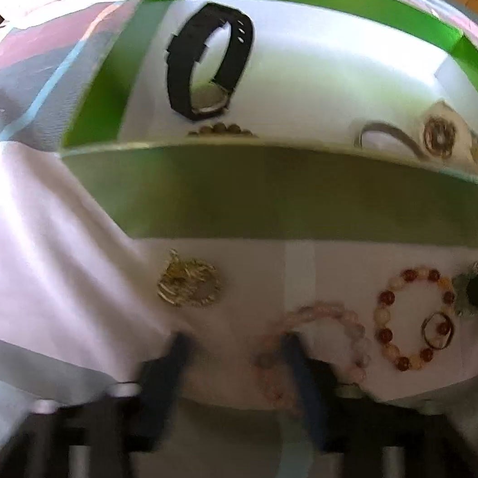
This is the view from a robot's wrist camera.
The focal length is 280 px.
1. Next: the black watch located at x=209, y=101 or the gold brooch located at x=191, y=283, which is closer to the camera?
the gold brooch
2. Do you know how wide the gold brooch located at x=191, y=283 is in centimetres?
2.7 cm
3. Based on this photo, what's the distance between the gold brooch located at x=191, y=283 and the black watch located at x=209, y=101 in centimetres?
11.1 cm
